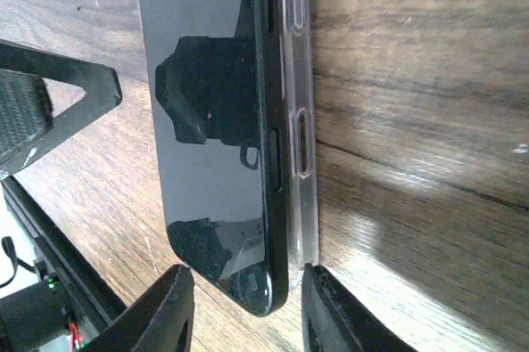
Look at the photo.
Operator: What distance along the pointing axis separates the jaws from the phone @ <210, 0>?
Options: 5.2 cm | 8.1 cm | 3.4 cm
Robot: 3.4 cm
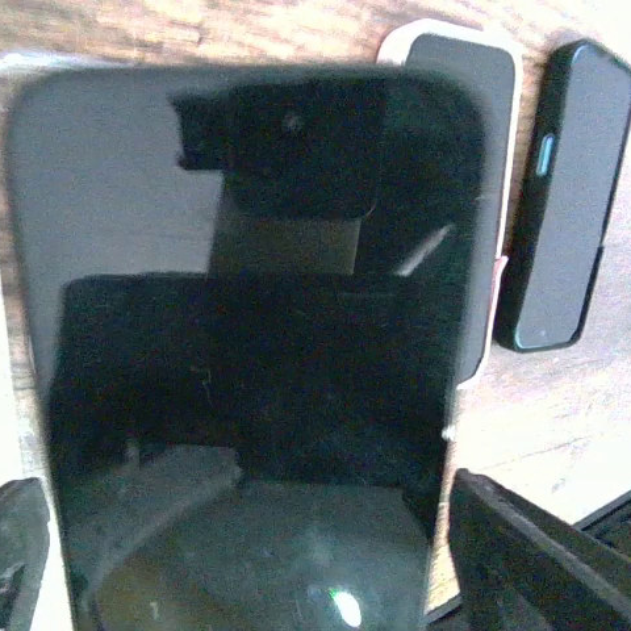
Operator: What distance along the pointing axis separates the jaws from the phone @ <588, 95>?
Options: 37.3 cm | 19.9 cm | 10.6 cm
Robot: 19.9 cm
